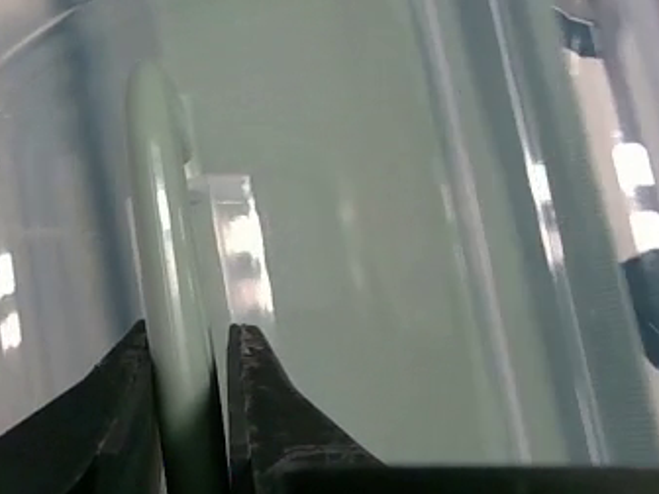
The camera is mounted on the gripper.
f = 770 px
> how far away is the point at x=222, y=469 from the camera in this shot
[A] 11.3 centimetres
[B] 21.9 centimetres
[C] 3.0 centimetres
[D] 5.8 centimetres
A
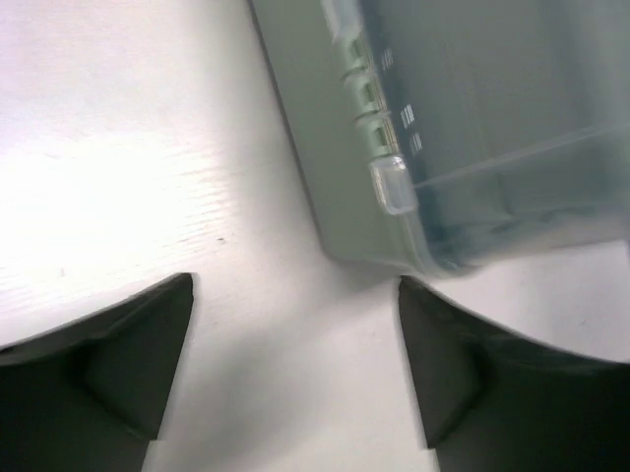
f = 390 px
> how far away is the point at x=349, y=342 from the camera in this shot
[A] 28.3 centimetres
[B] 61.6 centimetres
A
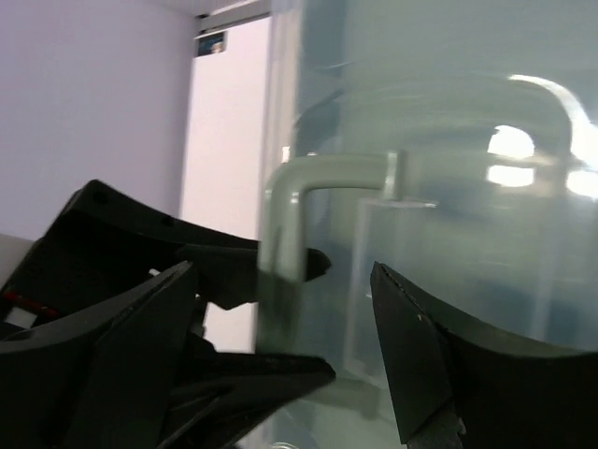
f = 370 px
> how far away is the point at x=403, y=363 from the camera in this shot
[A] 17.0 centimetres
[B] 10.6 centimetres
B
